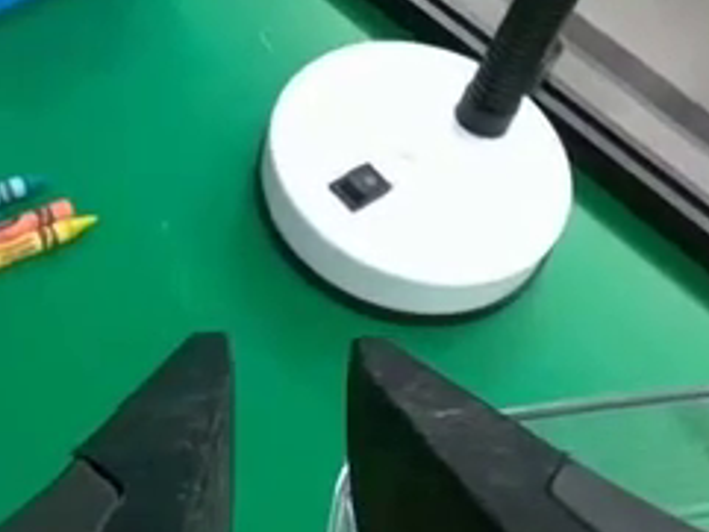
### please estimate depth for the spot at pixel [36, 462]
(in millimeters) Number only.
315

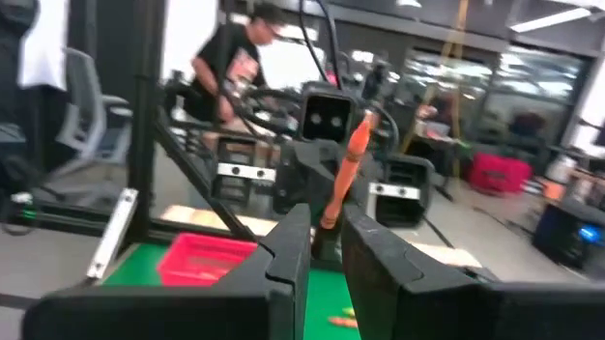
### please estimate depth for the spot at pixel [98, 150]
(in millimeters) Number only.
2269

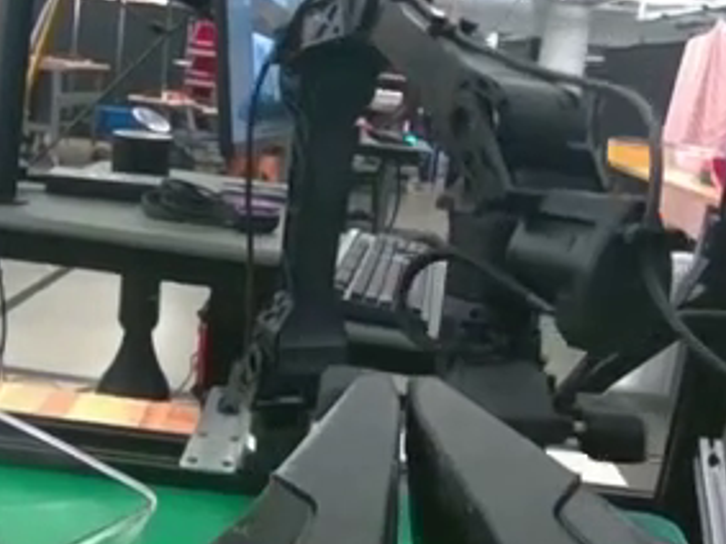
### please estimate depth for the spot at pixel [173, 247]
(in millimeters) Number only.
1058

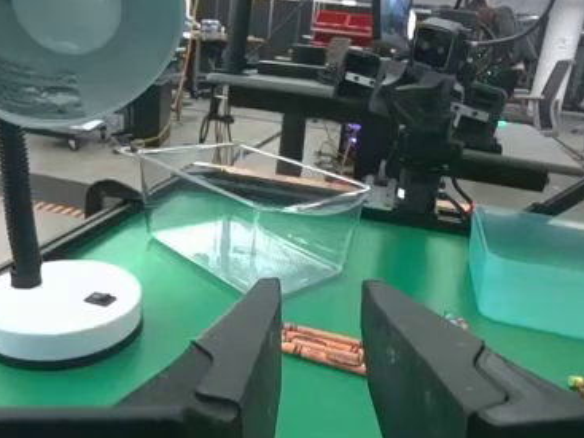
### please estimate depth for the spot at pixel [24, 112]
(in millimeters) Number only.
306

